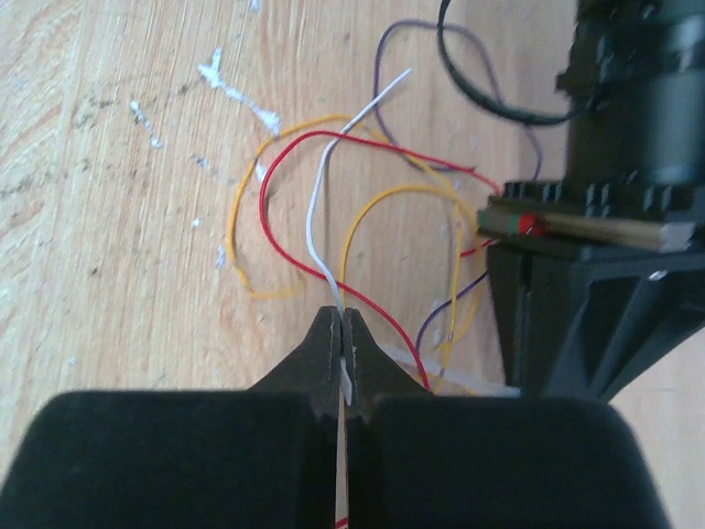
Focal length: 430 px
- the spot at (x=196, y=230) depth value (mm): 166
- nearest to cam (the spot at (x=329, y=270)|the spot at (x=606, y=357)): spot at (x=606, y=357)
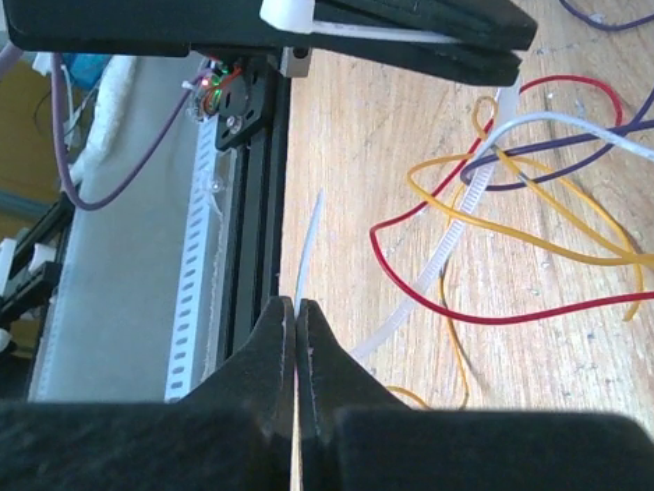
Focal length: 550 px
- the spot at (x=449, y=359) depth value (mm): 231
- nearest to cam (the spot at (x=9, y=371)|the spot at (x=165, y=92)): spot at (x=165, y=92)
